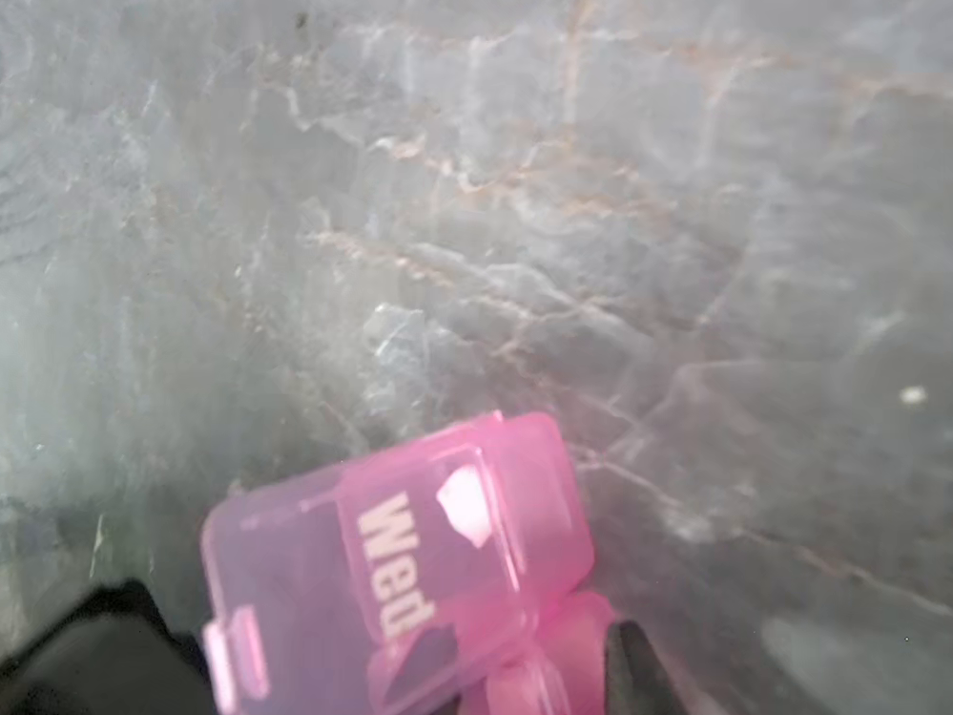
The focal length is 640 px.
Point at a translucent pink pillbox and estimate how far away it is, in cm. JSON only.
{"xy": [390, 570], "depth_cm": 7.8}
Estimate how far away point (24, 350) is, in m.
0.27
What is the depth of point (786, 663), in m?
0.09
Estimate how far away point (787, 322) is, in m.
0.09
